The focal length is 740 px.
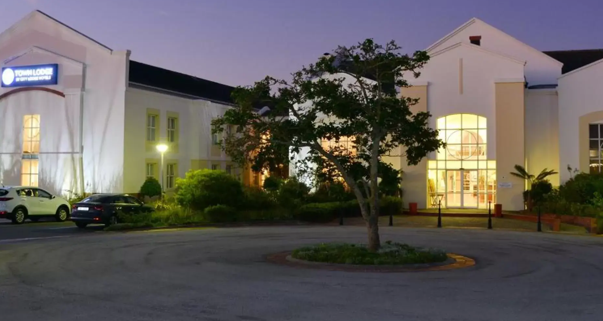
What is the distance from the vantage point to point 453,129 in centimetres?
3798

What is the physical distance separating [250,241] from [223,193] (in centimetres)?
961

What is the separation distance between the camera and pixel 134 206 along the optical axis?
2883 centimetres

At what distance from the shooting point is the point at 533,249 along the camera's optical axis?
1911cm

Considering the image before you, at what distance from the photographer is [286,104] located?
53.7 feet

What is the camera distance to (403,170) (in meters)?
36.8

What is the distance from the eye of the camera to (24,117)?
133 feet

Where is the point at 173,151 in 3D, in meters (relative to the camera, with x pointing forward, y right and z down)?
(42.70, -7.32, -0.51)

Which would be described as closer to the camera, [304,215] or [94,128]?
[304,215]

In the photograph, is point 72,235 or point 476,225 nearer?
point 72,235

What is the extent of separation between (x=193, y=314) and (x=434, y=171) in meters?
29.6

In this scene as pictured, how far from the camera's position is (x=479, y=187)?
125 ft

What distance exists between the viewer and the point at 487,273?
14323 millimetres

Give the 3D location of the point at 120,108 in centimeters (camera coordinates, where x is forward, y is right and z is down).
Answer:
(3839, -934, -270)

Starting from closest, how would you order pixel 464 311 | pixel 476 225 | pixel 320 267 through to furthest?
pixel 464 311 < pixel 320 267 < pixel 476 225

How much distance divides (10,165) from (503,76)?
26.5m

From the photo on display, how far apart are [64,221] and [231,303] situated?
75.4 ft

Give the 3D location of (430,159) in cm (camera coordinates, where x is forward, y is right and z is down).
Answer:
(3828, 662, -7)

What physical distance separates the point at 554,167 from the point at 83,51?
25.3 m

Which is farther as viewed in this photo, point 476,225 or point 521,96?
point 521,96

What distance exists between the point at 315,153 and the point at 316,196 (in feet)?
60.7

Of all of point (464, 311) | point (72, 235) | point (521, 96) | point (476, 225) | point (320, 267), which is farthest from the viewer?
point (521, 96)

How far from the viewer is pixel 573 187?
1361 inches
